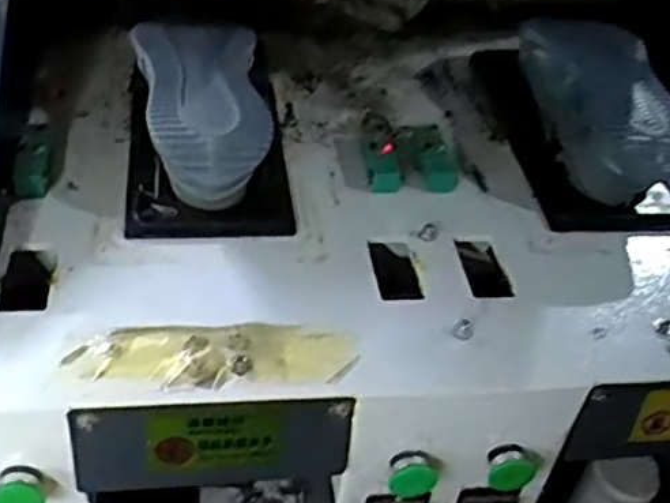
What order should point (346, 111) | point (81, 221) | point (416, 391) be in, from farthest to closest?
point (346, 111) → point (81, 221) → point (416, 391)

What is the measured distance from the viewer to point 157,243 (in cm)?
69.8

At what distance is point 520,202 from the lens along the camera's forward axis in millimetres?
790

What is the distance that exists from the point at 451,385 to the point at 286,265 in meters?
0.179

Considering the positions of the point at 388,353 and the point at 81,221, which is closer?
the point at 388,353

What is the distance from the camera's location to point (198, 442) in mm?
612

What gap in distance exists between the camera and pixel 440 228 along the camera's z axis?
2.450 feet

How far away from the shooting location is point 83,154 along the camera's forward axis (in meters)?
0.777

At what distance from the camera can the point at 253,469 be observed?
2.095 ft

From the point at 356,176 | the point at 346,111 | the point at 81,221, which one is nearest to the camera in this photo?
the point at 81,221

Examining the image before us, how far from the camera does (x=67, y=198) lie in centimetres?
73.1

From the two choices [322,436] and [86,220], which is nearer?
[322,436]

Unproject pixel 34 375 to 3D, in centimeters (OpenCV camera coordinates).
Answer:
(-21.7, 8.9, 58.7)

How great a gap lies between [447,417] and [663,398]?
0.178 meters

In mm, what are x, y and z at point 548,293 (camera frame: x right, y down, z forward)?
(184, 37, 706)

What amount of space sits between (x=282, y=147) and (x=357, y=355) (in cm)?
28.3

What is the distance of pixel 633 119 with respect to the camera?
2.496ft

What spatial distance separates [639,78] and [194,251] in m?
0.465

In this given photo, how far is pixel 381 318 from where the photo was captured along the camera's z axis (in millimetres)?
663

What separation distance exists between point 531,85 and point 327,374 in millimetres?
425

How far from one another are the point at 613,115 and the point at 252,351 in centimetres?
40.9

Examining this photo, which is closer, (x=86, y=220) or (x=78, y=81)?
(x=86, y=220)

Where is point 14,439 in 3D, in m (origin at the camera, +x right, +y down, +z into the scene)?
(-0.231, 0.136, 0.586)
